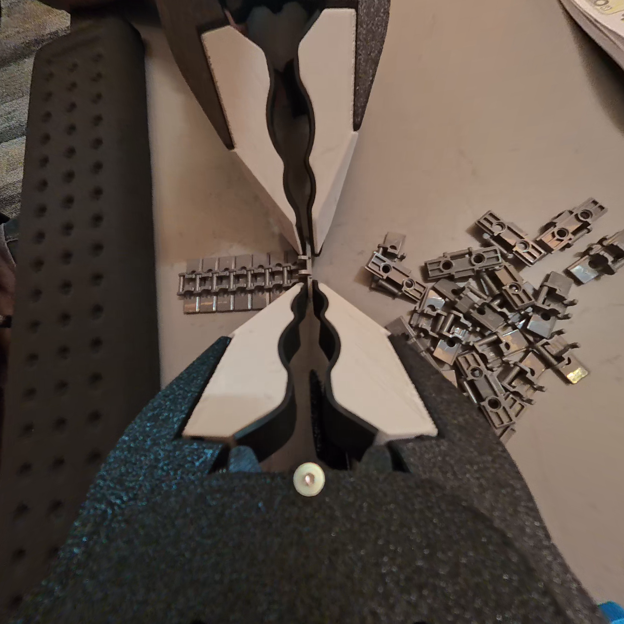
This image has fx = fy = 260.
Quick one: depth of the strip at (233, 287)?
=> 17.3 cm
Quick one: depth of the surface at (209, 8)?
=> 10.4 cm
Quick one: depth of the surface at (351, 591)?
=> 3.9 cm
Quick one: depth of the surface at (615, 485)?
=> 12.4 cm
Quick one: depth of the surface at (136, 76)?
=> 21.7 cm
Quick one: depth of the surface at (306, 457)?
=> 14.9 cm
